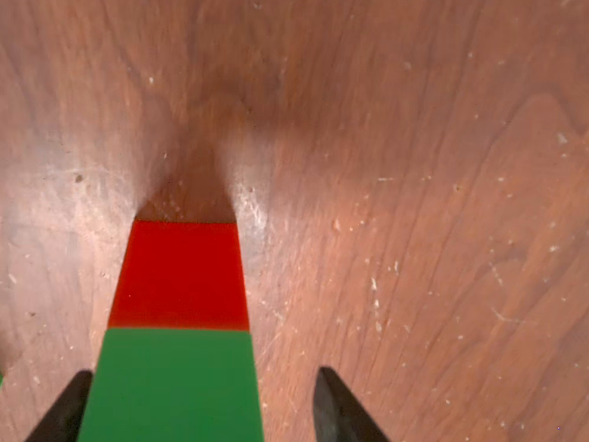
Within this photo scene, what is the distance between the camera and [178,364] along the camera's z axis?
7.9cm

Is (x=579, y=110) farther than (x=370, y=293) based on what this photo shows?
No

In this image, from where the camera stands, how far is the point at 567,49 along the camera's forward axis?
0.118 m

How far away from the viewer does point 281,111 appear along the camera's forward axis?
108mm

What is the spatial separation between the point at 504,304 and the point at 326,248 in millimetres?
71

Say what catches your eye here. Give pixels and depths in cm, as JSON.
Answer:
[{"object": "green block", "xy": [174, 421], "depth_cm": 7.1}, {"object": "red block", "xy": [180, 272], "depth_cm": 9.9}]

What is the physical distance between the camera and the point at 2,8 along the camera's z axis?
0.078m

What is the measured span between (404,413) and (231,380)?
129mm

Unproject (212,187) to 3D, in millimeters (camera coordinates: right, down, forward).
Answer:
(-25, -9, 115)

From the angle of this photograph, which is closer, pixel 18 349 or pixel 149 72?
pixel 149 72

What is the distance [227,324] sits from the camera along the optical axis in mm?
89

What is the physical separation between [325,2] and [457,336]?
0.407 feet

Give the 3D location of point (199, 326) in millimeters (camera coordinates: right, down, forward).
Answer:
(-21, 21, 87)

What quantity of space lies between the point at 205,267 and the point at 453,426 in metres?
0.145

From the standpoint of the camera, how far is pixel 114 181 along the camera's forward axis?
0.107 m

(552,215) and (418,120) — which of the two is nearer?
(418,120)

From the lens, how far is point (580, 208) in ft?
0.486

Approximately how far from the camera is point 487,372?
183mm
